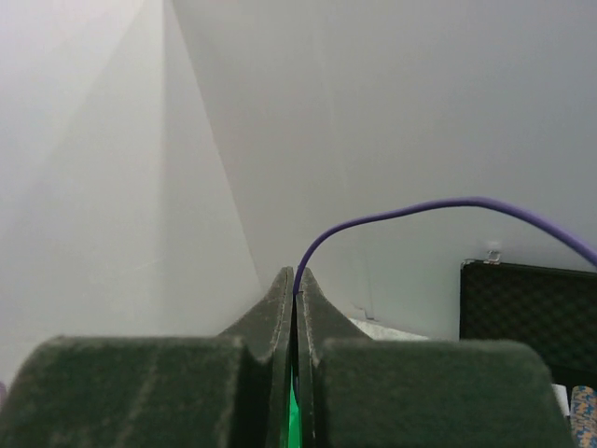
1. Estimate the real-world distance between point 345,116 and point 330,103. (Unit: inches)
1.8 inches
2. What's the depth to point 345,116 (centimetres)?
80.5 centimetres
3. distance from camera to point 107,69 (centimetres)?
79.2 centimetres
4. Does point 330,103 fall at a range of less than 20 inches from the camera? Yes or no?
no
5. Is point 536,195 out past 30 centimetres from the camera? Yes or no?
yes
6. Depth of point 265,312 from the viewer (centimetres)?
9.7 centimetres
